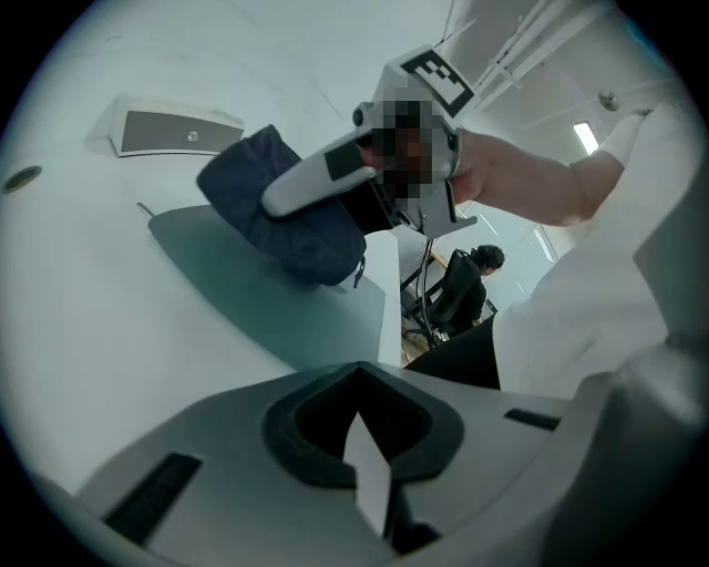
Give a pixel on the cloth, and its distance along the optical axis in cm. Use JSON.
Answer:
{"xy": [290, 243], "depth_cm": 12.4}

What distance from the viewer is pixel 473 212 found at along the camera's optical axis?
6.369 feet

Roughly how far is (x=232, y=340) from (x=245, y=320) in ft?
0.051

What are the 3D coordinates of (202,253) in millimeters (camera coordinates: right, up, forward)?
(-117, 22, 101)

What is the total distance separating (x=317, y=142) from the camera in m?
0.625

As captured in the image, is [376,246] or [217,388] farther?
[376,246]

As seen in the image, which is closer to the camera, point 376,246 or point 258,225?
point 258,225

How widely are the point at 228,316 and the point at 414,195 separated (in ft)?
0.549

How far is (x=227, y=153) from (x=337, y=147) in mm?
97

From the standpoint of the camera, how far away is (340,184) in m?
0.111

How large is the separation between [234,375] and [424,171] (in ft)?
0.612

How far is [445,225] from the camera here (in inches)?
5.52

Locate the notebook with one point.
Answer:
[265,298]

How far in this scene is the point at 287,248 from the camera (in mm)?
124

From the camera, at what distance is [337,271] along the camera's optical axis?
0.133m

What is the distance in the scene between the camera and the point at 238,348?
0.084m

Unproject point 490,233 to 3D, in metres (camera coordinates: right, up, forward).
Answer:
(1.931, 0.705, 1.969)

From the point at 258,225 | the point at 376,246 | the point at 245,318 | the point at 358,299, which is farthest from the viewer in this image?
the point at 376,246

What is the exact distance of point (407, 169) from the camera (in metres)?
0.111
